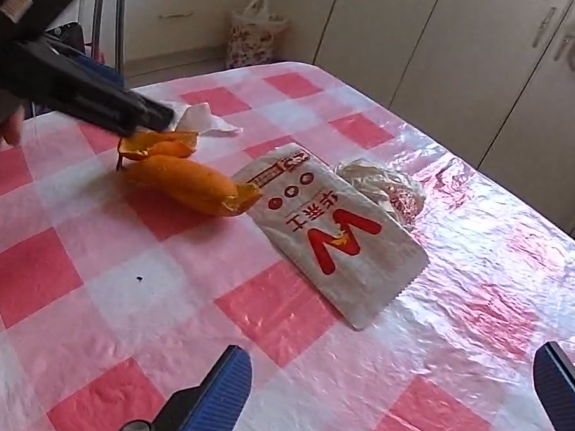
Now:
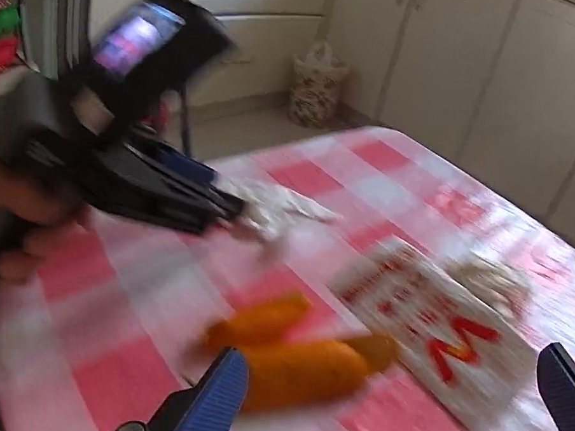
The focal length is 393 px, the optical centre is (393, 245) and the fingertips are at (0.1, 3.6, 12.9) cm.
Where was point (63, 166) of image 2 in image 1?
out of view
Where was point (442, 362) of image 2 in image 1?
[321, 250]
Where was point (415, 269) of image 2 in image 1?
[303, 167]
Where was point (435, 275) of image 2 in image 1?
[321, 172]
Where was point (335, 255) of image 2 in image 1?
[232, 162]
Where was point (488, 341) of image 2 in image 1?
[369, 233]
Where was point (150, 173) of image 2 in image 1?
[65, 62]
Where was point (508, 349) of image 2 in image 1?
[390, 242]
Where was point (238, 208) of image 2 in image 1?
[143, 103]
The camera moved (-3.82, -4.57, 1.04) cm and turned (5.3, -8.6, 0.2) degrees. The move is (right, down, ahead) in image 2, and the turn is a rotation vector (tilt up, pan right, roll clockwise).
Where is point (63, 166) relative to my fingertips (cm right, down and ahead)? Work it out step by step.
Match in image 1: out of view, so can't triangulate
Depth: about 12.0 cm
Right of the camera: about -14.0 cm
Down from the camera: about -3.4 cm
Offset = (right, down, depth) - fingertips = (-14.0, -3.4, 12.0) - (0.1, 3.6, 12.9) = (-14.1, -7.0, -0.9) cm
Would the fingertips close on that exact spot? no
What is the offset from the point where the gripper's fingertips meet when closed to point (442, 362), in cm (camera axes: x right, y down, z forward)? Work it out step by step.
Match in image 1: (321, 250)
Lens distortion: small
Corrected for the turn = (321, 250) rotated by (-5.3, 8.6, -0.2) degrees = (381, 286)
Disparity in y = 286 - 362 = -76 px
Pixels from centre = 286 - 245 = 41 px
Depth = (focal length * move down - pixels from centre * move ahead) / disparity = (393 * (-4.57) - 41 * 1.04) / (-76) = (-1796.01 - 42.64) / (-76) = -1838.65 / (-76) = 24.2 cm
Right of the camera: about 3.2 cm
Down from the camera: about 7.4 cm
Offset = (right, down, depth) - fingertips = (3.2, 7.4, 24.2) - (0.1, 3.6, 12.9) = (3.1, 3.8, 11.3) cm
Would the fingertips close on that exact spot? no
